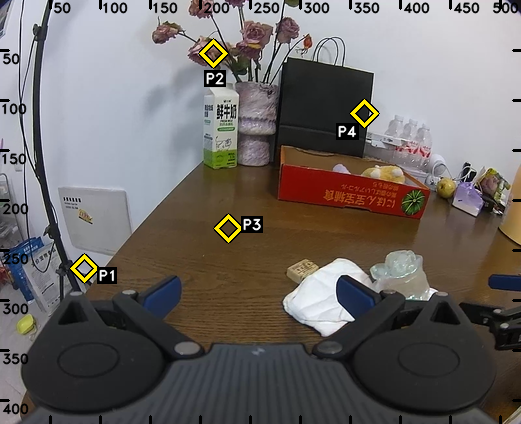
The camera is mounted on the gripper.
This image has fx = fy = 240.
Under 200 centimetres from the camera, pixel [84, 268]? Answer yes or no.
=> Yes.
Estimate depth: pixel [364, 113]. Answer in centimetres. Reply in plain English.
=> The distance from the camera to pixel [364, 113] is 59.8 centimetres.
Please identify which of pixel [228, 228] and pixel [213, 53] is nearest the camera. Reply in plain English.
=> Of pixel [213, 53] and pixel [228, 228], the one nearer the lens is pixel [228, 228].
